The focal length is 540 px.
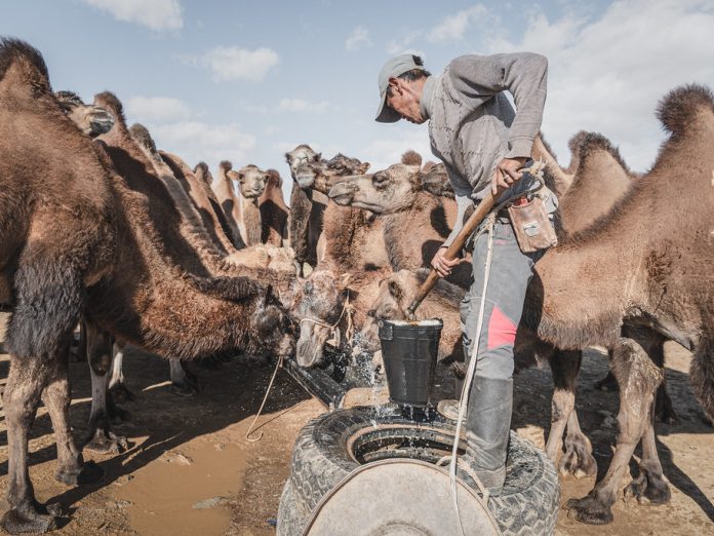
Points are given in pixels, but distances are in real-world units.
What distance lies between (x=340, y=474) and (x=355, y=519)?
428 mm

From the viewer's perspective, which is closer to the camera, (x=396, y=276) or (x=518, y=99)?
(x=518, y=99)

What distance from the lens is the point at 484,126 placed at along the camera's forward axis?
3098mm

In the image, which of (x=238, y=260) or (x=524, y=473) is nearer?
(x=524, y=473)

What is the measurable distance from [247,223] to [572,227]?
8554 millimetres

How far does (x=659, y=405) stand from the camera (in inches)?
264

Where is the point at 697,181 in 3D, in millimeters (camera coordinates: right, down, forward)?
(2801, -714, 4352)

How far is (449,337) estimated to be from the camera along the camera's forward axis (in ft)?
17.8

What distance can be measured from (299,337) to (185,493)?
2.05 meters

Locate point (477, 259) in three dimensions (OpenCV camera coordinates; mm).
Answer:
(706, -51, 3119)

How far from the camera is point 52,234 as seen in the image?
3.94 m

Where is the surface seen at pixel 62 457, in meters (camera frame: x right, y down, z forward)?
(-2.32, 1.49, 4.26)

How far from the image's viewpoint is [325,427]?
3032 mm

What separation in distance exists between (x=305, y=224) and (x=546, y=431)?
5718 mm

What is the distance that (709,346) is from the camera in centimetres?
392

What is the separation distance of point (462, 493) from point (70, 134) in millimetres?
4182

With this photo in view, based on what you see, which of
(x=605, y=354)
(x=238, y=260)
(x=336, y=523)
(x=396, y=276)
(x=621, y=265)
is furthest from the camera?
(x=605, y=354)

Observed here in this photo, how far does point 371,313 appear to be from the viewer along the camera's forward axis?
5.63 metres

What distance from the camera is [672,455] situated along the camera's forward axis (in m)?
5.62

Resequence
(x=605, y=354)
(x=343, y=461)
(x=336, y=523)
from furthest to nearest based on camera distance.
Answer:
1. (x=605, y=354)
2. (x=343, y=461)
3. (x=336, y=523)

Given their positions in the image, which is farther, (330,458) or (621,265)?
(621,265)

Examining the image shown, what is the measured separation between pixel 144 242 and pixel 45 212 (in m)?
0.87

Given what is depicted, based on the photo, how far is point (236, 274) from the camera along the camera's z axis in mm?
6132
